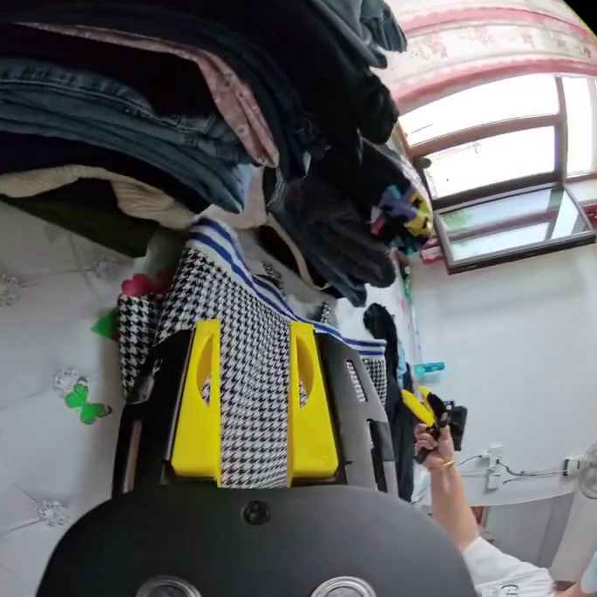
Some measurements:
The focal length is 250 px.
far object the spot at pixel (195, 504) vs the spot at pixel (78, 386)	spot at pixel (78, 386)
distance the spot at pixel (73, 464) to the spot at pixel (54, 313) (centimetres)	16.8
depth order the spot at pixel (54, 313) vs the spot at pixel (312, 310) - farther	spot at pixel (312, 310)
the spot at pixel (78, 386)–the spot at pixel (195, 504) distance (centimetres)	25.8
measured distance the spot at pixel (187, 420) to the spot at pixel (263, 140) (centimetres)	25.1
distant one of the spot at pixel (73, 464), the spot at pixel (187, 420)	spot at pixel (73, 464)
